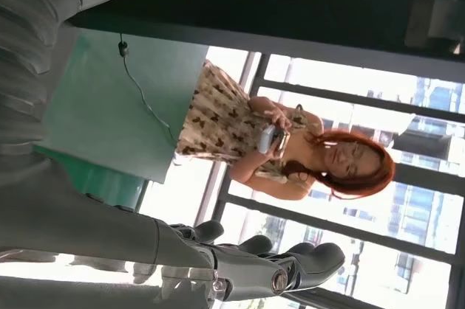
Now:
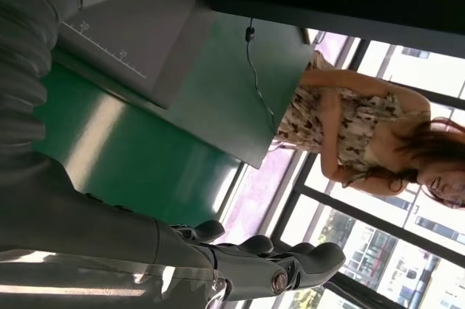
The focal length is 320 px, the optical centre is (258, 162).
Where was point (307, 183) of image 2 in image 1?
[230, 191]
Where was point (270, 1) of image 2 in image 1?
[127, 15]
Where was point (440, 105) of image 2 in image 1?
[344, 102]
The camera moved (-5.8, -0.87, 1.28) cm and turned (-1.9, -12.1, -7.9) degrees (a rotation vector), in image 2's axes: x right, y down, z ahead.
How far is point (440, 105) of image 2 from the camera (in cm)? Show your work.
Match in image 1: (344, 102)
Lens distortion: small
With the camera's turn undone = (344, 102) rotated by (1.9, 12.1, 7.9) degrees = (432, 104)
Parallax in x = 432 - 440 = -8 px, too small to triangulate
Estimated depth ≈ 224.8 cm
